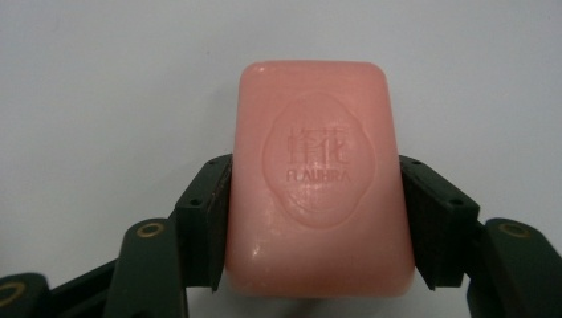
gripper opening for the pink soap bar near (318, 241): 0.046 m
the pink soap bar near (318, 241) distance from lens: 0.072 m
